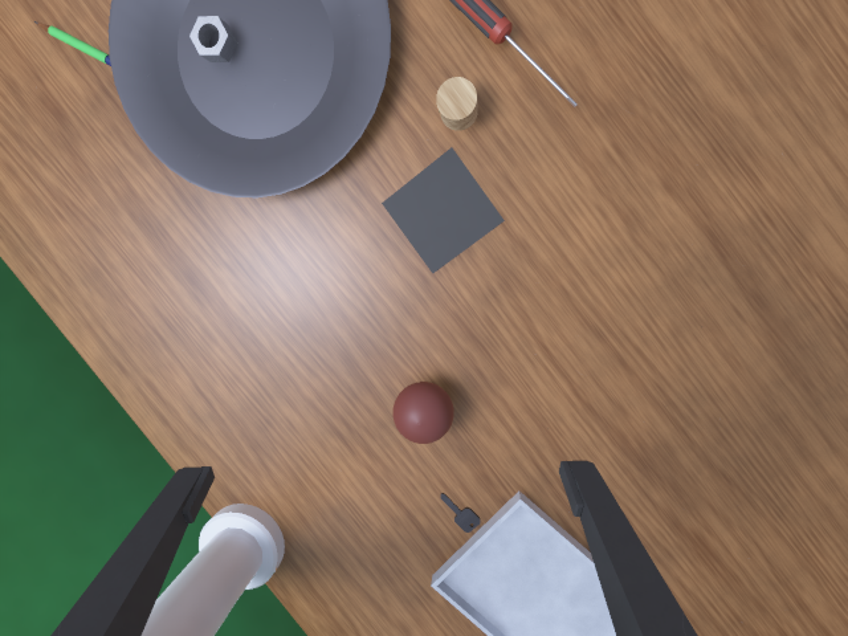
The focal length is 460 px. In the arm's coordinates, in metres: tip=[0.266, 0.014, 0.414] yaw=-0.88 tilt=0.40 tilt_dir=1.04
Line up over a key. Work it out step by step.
Key: pixel (463, 516)
Where the gripper would land: (457, 314)
Error right in the picture ≈ 0.004 m
Error up in the picture ≈ -0.206 m
Picture right, in the arm's axes = (cos(yaw), sin(yaw)) = (cos(-0.88), sin(-0.88)) = (0.637, -0.771)
Picture up, in the arm's axes = (-sin(yaw), cos(yaw)) = (0.771, 0.637)
Move = error right × picture right + error up × picture up = 0.004 × (0.637, -0.771) + (-0.206) × (0.771, 0.637) = (-0.156, -0.134) m
Goal = tip + move = (0.266, 0.014) + (-0.156, -0.134) = (0.110, -0.120) m
Distance to move = √((-0.156)² + (-0.134)²) = 0.206 m
Lined up to begin with (within 0.02 m)? 0.206 ≥ 0.02, so no
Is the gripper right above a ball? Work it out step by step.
Ball: pixel (423, 412)
Where the gripper would land: (457, 314)
Error right in the picture ≈ -0.027 m
Error up in the picture ≈ -0.079 m
Picture right, in the arm's axes = (cos(yaw), sin(yaw)) = (cos(-0.88), sin(-0.88)) = (0.637, -0.771)
Picture up, in the arm's axes = (-sin(yaw), cos(yaw)) = (0.771, 0.637)
Move = error right × picture right + error up × picture up = -0.027 × (0.637, -0.771) + (-0.079) × (0.771, 0.637) = (-0.078, -0.030) m
Goal = tip + move = (0.266, 0.014) + (-0.078, -0.030) = (0.188, -0.016) m
Distance to move = √((-0.078)² + (-0.030)²) = 0.084 m
Lined up (within 0.02 m)? 0.084 ≥ 0.02, so no
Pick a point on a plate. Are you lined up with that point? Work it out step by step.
Plate: pixel (255, 98)
Where the gripper would land: (457, 314)
Error right in the picture ≈ -0.189 m
Error up in the picture ≈ 0.204 m
Picture right, in the arm's axes = (cos(yaw), sin(yaw)) = (cos(-0.88), sin(-0.88)) = (0.637, -0.771)
Picture up, in the arm's axes = (-sin(yaw), cos(yaw)) = (0.771, 0.637)
Move = error right × picture right + error up × picture up = -0.189 × (0.637, -0.771) + 0.204 × (0.771, 0.637) = (0.037, 0.276) m
Goal = tip + move = (0.266, 0.014) + (0.037, 0.276) = (0.303, 0.290) m
Distance to move = √(0.037² + 0.276²) = 0.278 m
Lined up (within 0.02 m)? 0.278 ≥ 0.02, so no
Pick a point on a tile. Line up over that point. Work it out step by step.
Tile: pixel (443, 211)
Where the gripper would land: (457, 314)
Error right in the picture ≈ -0.013 m
Error up in the picture ≈ 0.097 m
Picture right, in the arm's axes = (cos(yaw), sin(yaw)) = (cos(-0.88), sin(-0.88)) = (0.637, -0.771)
Picture up, in the arm's axes = (-sin(yaw), cos(yaw)) = (0.771, 0.637)
Move = error right × picture right + error up × picture up = -0.013 × (0.637, -0.771) + 0.097 × (0.771, 0.637) = (0.067, 0.072) m
Goal = tip + move = (0.266, 0.014) + (0.067, 0.072) = (0.333, 0.086) m
Distance to move = √(0.067² + 0.072²) = 0.098 m
Lined up to begin with (within 0.02 m)? 0.098 ≥ 0.02, so no
